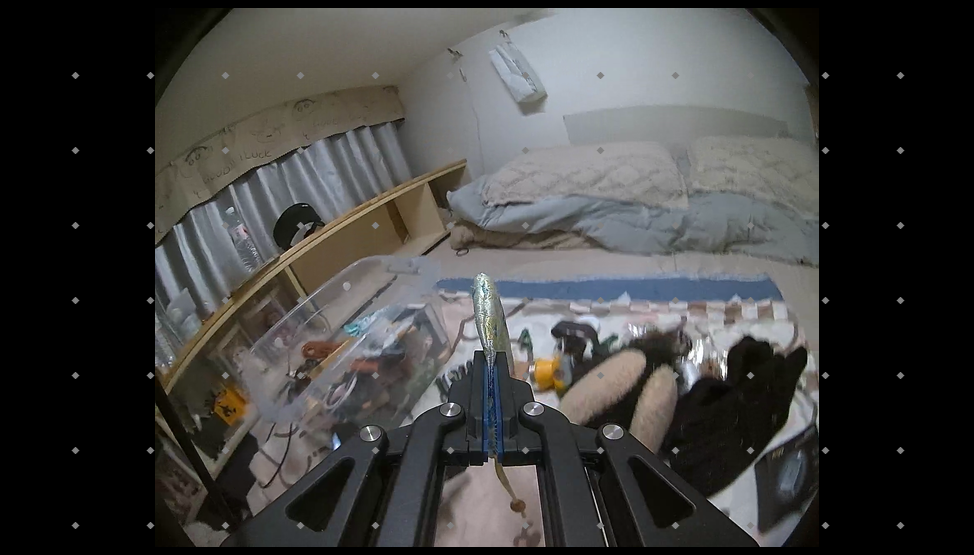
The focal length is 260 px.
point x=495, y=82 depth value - 35.7 inches.
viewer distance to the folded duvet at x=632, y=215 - 23.7 inches.
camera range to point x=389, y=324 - 14.3 inches.
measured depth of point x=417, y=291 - 15.1 inches.
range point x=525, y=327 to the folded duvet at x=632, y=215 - 17.4 inches.
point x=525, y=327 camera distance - 19.7 inches.
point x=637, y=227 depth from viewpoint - 23.5 inches.
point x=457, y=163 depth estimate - 47.0 inches.
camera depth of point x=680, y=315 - 14.1 inches.
